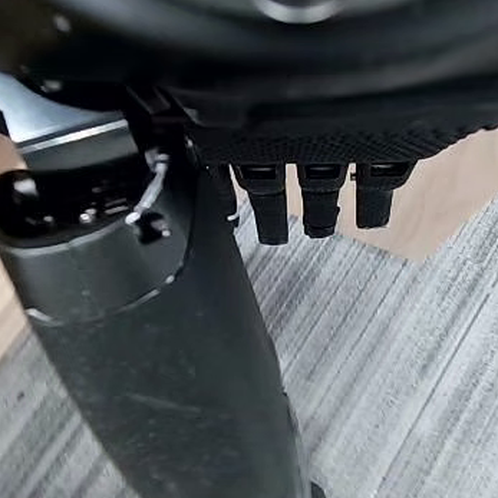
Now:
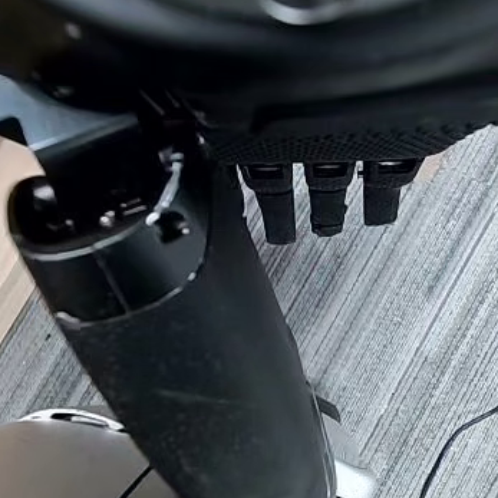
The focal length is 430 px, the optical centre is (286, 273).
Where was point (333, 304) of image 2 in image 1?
[325, 378]
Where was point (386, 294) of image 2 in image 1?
[380, 371]
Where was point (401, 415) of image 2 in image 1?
out of view
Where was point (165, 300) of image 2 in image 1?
on the gripper
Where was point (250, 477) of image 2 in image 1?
on the gripper
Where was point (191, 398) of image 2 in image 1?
on the gripper
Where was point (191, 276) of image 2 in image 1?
on the gripper
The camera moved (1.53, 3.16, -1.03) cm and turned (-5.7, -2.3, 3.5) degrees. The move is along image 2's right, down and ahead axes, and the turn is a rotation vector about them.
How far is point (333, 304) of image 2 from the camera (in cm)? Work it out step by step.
Same point in image 1: (325, 378)
Lens distortion: small
Without the rotation = (325, 378) rotated by (5.7, 2.3, -3.5) degrees = (347, 331)
Parallax in y = 331 - 304 = 27 px
Pixels from centre = 331 - 273 = 58 px
Depth = (focal length * move down - pixels from centre * move ahead) / parallax = (430 * 3.16 - 58 * (-1.03)) / 27 = (1358.8 - (-59.74)) / 27 = 1418.54 / 27 = 52.5 cm
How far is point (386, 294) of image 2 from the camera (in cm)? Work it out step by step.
Same point in image 1: (380, 371)
Lens distortion: small
Without the rotation = (380, 371) rotated by (5.7, 2.3, -3.5) degrees = (401, 321)
Parallax in y = 321 - 294 = 27 px
Pixels from centre = 321 - 273 = 48 px
Depth = (focal length * move down - pixels from centre * move ahead) / parallax = (430 * 3.16 - 48 * (-1.03)) / 27 = (1358.8 - (-49.44)) / 27 = 1408.24 / 27 = 52.2 cm
